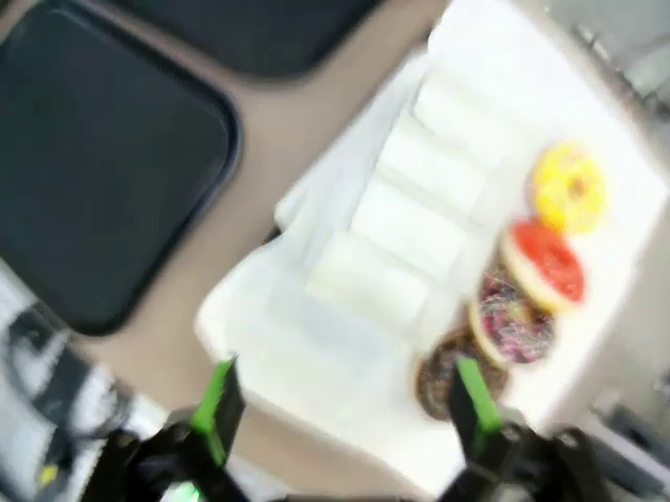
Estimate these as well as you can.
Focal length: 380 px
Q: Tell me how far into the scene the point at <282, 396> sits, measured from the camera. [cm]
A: 29.8 cm
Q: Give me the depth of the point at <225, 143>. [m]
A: 0.302 m
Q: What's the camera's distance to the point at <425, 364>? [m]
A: 0.310 m
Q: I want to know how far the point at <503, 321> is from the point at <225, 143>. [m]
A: 0.269 m
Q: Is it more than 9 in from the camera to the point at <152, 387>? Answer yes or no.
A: yes
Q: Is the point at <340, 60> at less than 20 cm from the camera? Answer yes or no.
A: no
